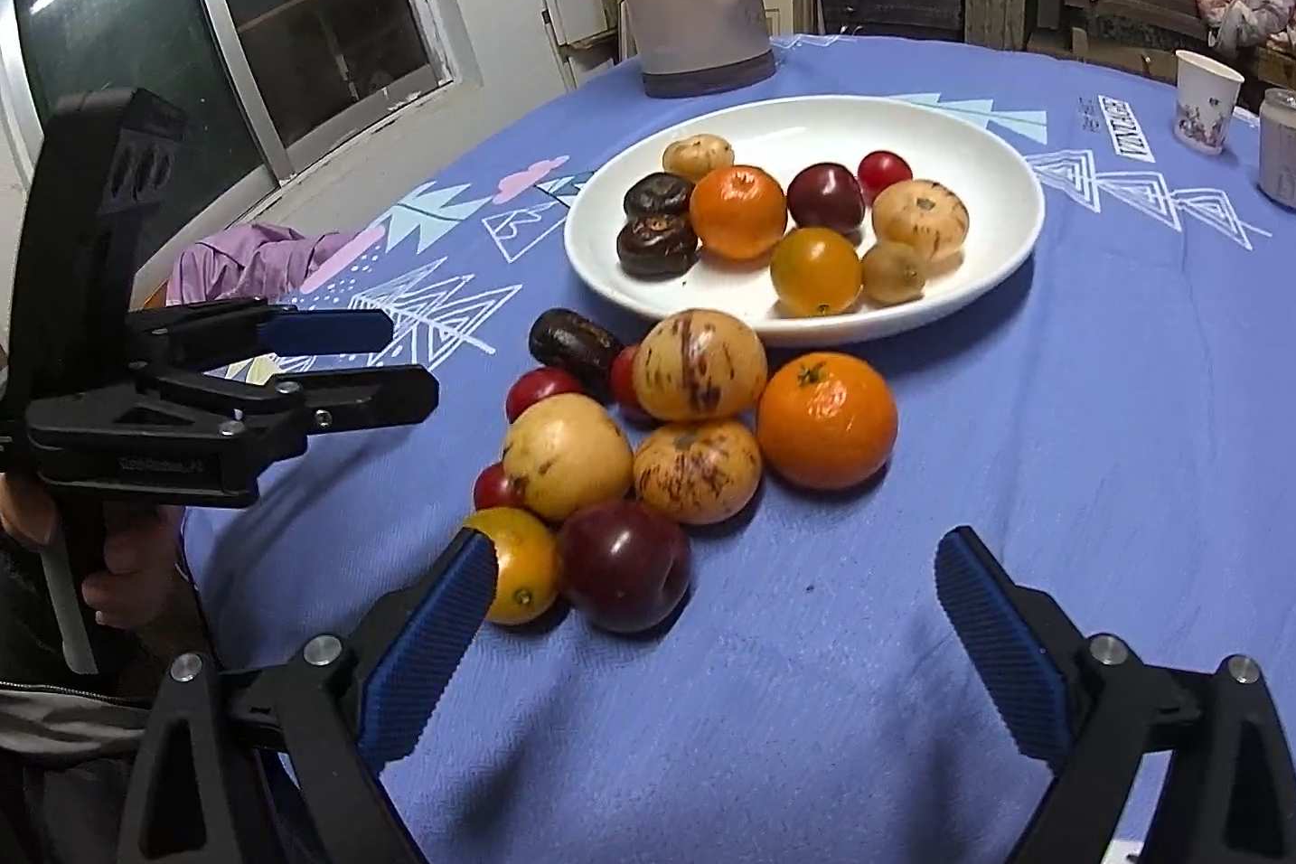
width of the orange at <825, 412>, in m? 0.045 metres
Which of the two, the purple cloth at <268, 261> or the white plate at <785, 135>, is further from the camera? the purple cloth
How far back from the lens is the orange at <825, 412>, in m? 0.163 metres
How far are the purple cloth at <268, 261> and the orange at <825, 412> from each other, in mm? 969 millimetres
